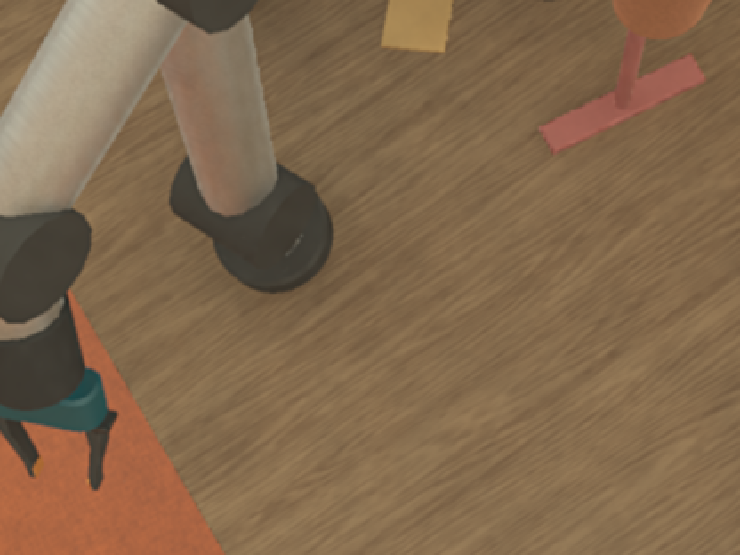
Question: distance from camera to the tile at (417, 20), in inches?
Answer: 41 inches

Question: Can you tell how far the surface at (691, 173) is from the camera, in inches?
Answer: 38 inches

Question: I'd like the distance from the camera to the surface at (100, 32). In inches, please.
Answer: 24 inches

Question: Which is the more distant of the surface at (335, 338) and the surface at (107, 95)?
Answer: the surface at (335, 338)

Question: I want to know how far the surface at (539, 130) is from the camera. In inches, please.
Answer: 39 inches

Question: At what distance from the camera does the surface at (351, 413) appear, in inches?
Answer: 38 inches

